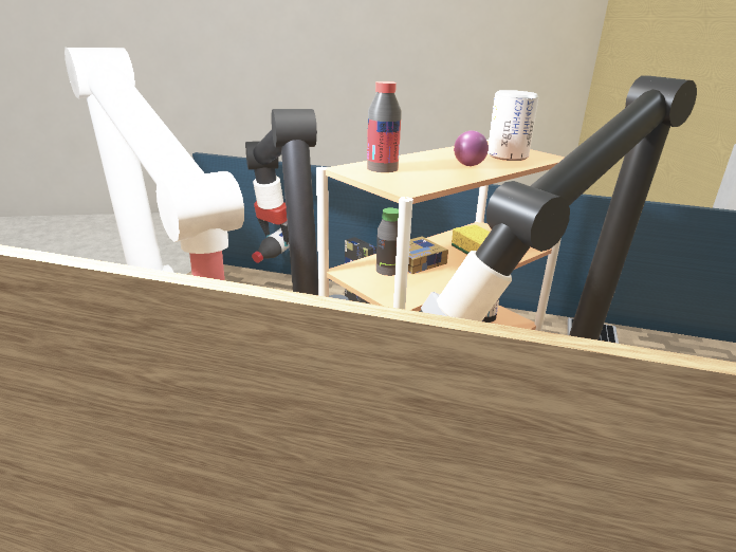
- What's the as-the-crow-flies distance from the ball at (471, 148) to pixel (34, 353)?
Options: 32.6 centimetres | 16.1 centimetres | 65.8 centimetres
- 65.8 centimetres
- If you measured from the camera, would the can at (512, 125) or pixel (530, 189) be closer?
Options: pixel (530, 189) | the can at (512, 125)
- pixel (530, 189)
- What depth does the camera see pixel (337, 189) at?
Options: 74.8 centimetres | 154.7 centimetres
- 154.7 centimetres
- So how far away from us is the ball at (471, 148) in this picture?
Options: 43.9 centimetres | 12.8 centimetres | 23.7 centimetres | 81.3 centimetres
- 81.3 centimetres
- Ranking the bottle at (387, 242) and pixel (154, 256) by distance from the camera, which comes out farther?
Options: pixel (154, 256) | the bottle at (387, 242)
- pixel (154, 256)
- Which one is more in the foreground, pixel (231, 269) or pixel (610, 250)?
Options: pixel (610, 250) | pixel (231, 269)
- pixel (610, 250)
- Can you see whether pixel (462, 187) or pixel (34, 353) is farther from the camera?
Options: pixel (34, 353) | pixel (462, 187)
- pixel (462, 187)
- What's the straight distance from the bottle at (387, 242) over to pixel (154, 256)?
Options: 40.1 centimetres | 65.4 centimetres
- 65.4 centimetres
